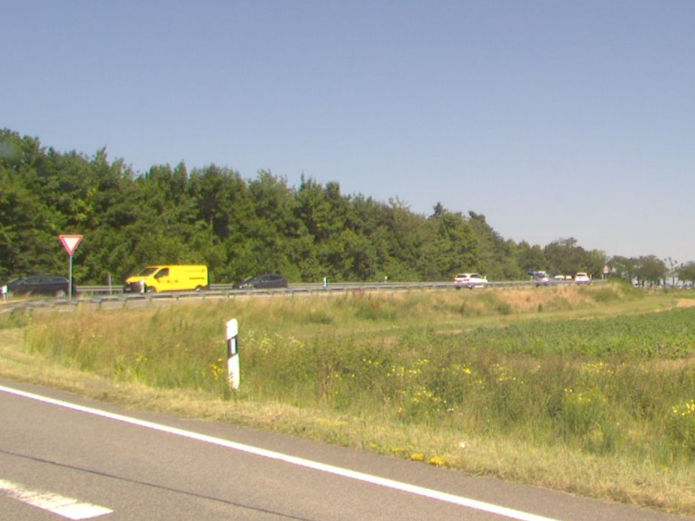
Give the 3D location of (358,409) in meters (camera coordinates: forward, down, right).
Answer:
(10.90, 1.96, 0.19)

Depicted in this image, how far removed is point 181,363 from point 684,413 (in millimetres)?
8229

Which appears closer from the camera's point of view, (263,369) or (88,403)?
(88,403)

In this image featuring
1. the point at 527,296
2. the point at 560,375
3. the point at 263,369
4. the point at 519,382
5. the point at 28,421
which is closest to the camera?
the point at 28,421

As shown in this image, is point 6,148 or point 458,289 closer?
point 6,148

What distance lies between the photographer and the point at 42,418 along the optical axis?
922cm

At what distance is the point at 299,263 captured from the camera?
71887 mm

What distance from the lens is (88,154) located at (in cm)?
6195

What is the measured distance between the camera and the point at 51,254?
5542cm

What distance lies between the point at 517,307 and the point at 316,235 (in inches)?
770

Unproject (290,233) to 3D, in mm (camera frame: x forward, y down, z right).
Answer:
(76783, -2444, -5073)

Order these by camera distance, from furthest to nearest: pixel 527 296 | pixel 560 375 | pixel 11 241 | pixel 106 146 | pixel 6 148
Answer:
1. pixel 527 296
2. pixel 106 146
3. pixel 6 148
4. pixel 11 241
5. pixel 560 375

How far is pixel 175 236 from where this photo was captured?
211 feet

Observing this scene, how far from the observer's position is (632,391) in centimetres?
994

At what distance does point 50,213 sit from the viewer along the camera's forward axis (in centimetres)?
5573

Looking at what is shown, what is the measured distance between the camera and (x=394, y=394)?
37.6 feet

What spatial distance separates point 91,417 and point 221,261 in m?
55.6

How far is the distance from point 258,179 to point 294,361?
195 ft

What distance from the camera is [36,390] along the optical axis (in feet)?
38.5

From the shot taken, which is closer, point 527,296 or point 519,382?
point 519,382

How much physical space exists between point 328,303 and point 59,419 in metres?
39.2

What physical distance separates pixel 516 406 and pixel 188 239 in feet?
206

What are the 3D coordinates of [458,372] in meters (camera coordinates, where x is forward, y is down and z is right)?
(11.32, 1.55, 1.61)
